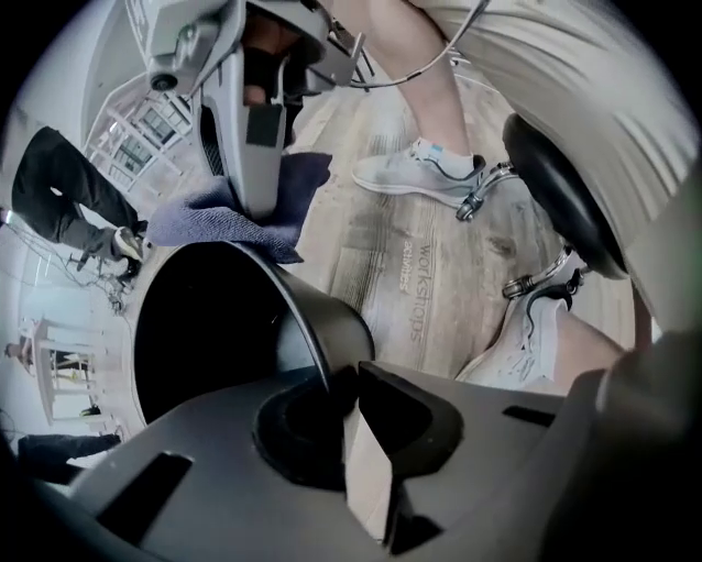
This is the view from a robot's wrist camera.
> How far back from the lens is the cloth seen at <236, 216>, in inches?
3.3 in
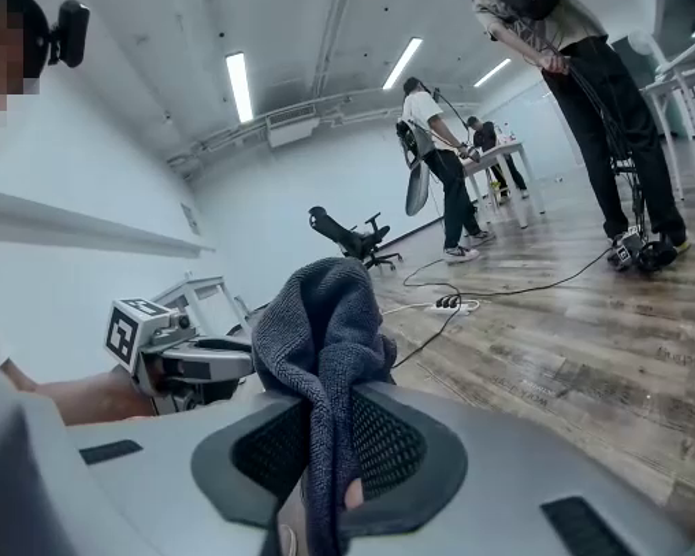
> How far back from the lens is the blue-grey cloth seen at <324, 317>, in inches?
4.2 in
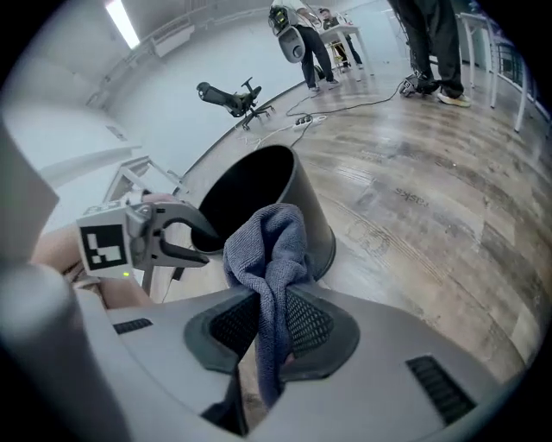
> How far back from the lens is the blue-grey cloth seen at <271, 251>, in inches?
4.3 in
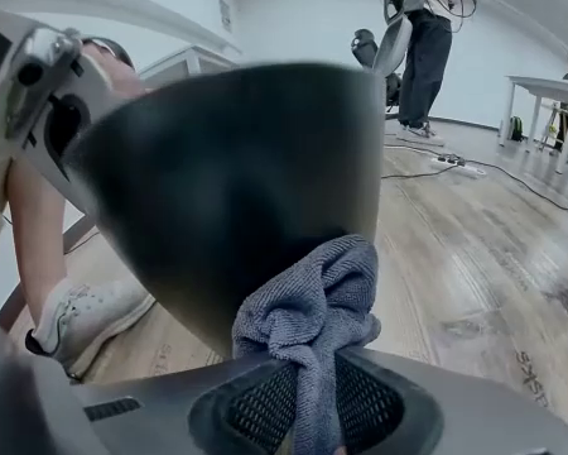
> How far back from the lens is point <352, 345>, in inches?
3.5 in
